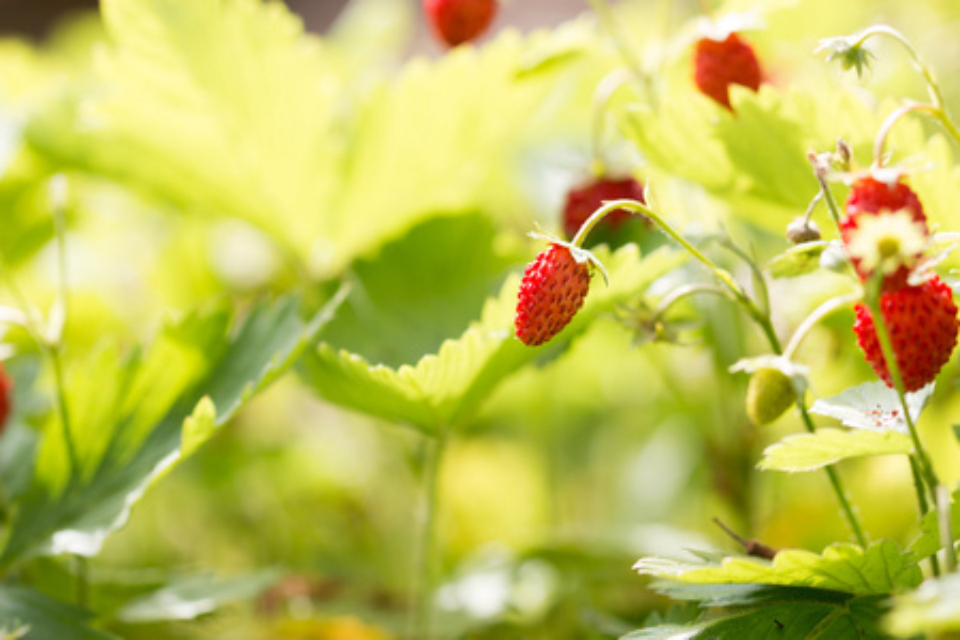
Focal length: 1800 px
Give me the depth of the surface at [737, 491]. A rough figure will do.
approximately 378mm
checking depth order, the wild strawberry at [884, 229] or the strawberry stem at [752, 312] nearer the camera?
the wild strawberry
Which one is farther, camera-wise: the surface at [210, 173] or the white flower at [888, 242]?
the surface at [210, 173]
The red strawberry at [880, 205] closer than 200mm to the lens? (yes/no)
no
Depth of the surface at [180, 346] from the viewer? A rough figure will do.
approximately 321mm
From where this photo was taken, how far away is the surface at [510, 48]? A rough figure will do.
approximately 362mm
